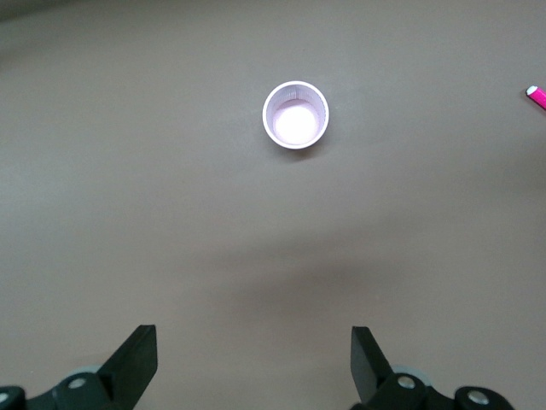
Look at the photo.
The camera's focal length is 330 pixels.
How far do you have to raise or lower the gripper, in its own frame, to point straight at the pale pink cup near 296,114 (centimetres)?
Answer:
Up: 18.0 centimetres
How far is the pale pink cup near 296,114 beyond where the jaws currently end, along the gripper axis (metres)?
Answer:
0.387 metres
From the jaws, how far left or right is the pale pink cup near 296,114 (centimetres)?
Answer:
Right: 4.3 centimetres
